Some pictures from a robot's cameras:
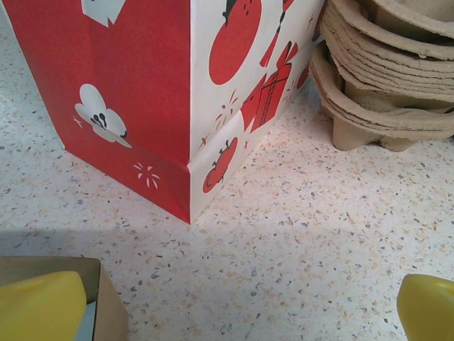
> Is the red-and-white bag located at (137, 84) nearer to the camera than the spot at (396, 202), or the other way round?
the red-and-white bag located at (137, 84)
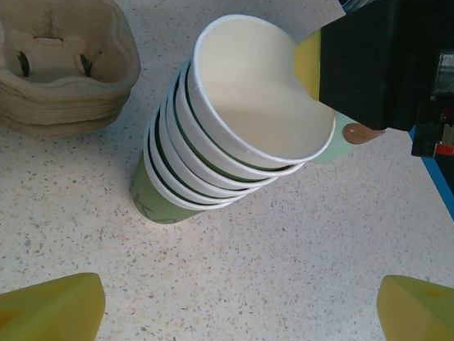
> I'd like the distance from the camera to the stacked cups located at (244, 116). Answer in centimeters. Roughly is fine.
21 cm
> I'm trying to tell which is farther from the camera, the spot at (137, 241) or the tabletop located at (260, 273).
the tabletop located at (260, 273)
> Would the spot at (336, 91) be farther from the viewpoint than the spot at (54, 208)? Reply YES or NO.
NO
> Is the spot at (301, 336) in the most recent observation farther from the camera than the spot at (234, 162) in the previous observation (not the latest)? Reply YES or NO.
YES
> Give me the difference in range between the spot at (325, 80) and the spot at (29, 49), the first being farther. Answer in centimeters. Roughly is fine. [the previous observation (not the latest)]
5 cm
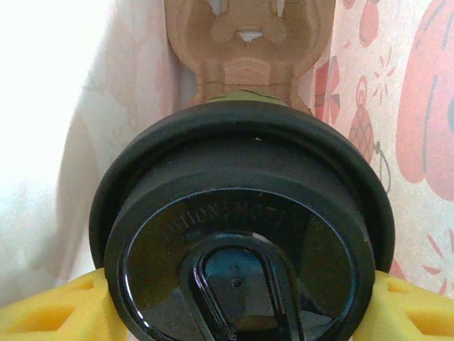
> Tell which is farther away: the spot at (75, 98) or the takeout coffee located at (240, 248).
the spot at (75, 98)
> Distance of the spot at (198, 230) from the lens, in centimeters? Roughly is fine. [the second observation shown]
33 cm
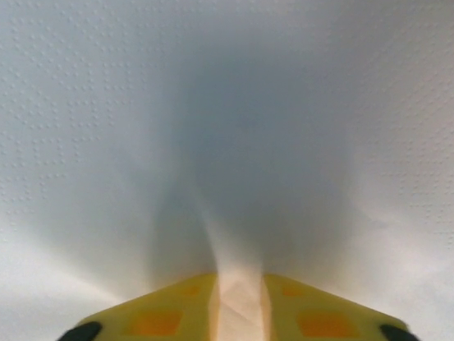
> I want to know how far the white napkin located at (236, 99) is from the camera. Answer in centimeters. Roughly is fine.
8 cm
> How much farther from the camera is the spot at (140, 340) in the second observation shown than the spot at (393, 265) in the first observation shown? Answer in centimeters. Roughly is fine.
8 cm
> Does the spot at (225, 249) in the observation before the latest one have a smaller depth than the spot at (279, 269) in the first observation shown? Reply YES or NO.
YES
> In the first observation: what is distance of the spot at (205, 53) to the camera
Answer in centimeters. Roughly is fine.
11 cm
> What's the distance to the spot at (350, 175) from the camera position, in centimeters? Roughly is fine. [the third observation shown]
8 cm
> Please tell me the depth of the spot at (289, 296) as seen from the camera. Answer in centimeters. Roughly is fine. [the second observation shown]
35 cm
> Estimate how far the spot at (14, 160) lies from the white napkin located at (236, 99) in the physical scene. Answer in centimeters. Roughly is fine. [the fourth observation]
6 cm
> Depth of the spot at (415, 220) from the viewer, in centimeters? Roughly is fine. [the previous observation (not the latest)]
10 cm
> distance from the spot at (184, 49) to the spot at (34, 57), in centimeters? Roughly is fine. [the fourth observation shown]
4 cm
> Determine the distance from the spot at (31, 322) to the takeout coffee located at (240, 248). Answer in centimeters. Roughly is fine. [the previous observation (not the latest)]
5 cm
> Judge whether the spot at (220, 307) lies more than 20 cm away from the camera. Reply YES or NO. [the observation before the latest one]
NO
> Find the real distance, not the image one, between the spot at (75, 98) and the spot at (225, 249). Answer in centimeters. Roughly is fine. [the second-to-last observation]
7 cm
